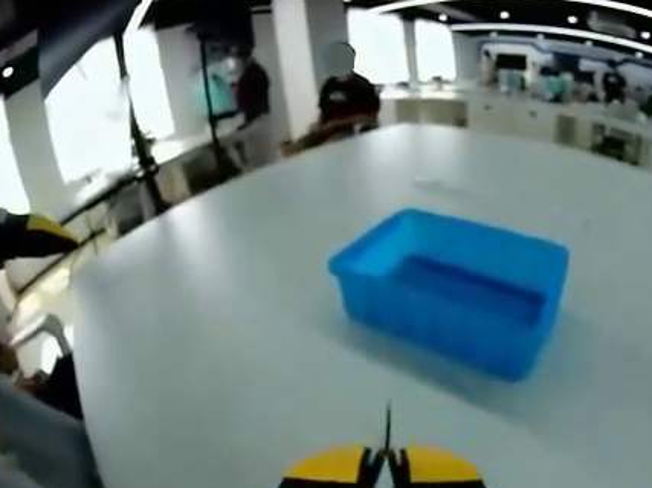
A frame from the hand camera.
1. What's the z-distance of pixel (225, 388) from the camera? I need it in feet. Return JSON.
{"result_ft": 0.8}
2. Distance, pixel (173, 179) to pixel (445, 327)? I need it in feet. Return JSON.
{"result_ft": 9.8}
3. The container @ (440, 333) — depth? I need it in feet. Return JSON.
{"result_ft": 0.7}
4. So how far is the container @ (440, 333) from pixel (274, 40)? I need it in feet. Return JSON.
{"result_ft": 15.2}
